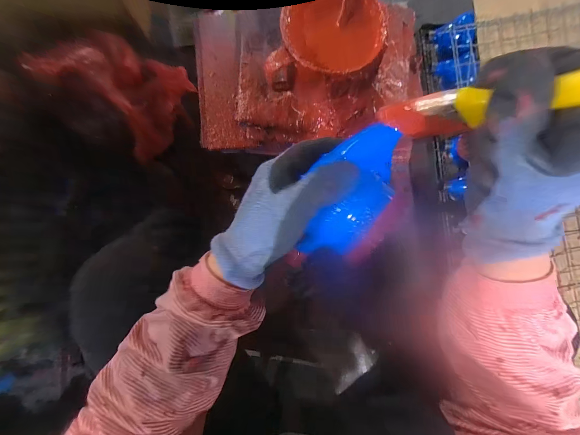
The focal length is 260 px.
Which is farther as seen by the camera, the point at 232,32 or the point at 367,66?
the point at 232,32

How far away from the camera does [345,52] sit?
0.336 m

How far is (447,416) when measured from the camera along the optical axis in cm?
25.9

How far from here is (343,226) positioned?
8.11 inches

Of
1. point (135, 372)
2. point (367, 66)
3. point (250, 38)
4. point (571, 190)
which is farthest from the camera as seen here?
point (250, 38)

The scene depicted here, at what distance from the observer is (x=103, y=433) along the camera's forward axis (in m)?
0.202

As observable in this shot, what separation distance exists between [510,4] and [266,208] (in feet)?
2.422

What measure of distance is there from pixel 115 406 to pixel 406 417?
34.4 cm

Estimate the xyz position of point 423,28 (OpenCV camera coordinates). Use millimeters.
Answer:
(318, -451, 619)

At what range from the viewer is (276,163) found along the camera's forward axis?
215mm

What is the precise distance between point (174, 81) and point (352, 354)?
2.561 ft

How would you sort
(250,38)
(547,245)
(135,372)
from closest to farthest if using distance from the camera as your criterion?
(547,245) < (135,372) < (250,38)

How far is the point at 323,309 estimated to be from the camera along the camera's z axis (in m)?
0.710

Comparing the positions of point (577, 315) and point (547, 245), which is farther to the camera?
point (577, 315)

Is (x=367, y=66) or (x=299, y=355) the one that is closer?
(x=367, y=66)

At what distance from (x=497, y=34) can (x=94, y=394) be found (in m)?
0.852

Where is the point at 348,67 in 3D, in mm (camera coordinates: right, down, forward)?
(73, -189, 327)

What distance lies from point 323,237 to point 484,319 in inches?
5.49

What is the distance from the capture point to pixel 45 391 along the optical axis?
0.562 meters

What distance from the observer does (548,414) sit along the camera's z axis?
199 millimetres

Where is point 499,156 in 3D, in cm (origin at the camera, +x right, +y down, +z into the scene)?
(11.8, -3.5, 14.6)

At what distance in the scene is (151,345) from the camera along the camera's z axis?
21.2 cm

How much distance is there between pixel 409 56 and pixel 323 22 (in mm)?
177
